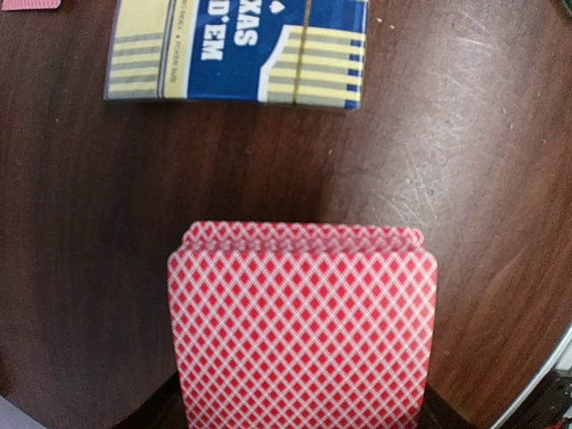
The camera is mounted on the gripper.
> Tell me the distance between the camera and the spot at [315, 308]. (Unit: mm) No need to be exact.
around 62 mm
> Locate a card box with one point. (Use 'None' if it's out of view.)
[237, 45]
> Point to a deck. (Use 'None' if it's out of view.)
[304, 331]
